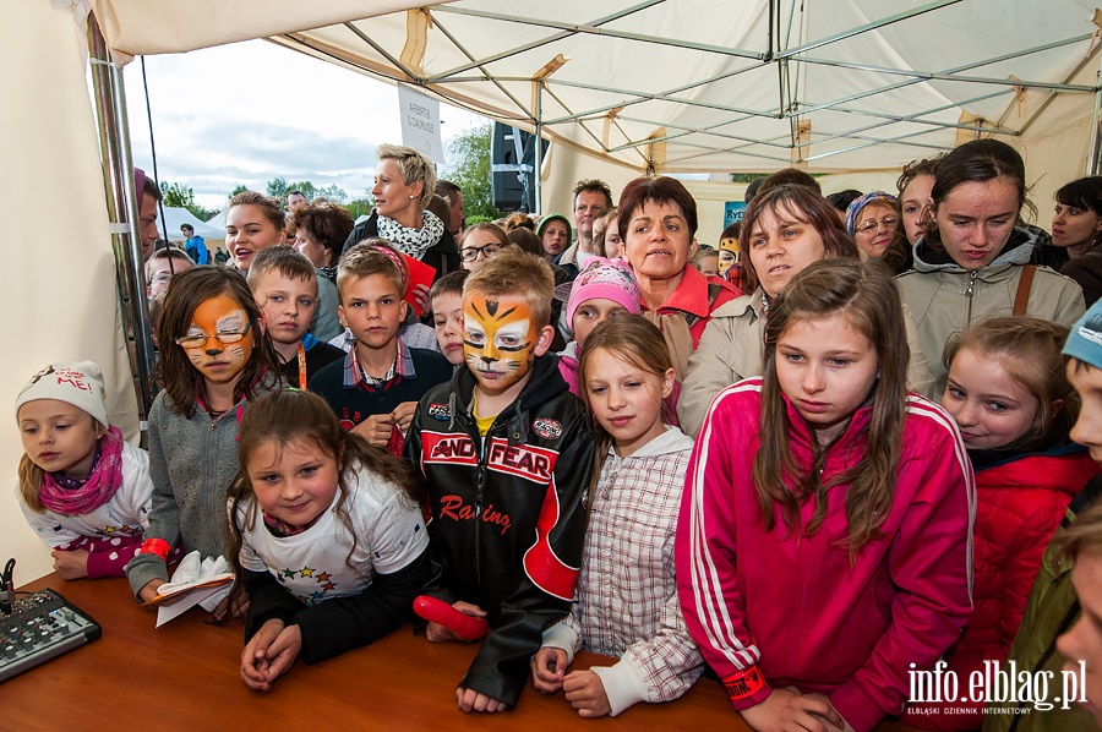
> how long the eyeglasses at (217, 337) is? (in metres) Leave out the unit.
0.14
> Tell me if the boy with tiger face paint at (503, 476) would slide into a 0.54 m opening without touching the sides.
yes
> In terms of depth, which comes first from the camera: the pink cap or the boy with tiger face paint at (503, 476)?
boy with tiger face paint
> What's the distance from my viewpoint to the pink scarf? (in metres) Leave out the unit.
1.41
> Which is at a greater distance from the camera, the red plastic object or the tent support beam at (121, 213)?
tent support beam
